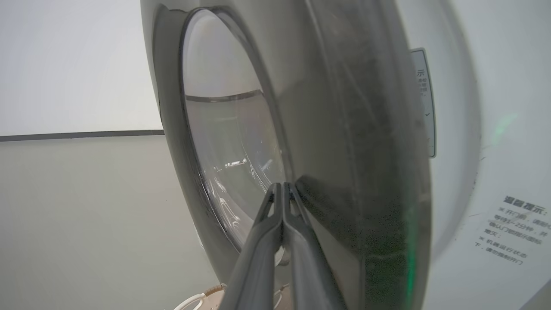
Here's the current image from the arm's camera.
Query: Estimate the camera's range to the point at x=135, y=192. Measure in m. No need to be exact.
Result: 0.95 m.
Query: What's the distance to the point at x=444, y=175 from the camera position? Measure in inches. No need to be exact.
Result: 6 in.
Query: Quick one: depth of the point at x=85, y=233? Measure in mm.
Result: 730 mm.
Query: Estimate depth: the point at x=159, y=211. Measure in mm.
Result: 846 mm.
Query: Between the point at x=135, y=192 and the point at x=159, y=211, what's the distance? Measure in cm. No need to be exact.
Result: 20 cm.
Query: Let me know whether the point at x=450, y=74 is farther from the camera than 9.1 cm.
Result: Yes.
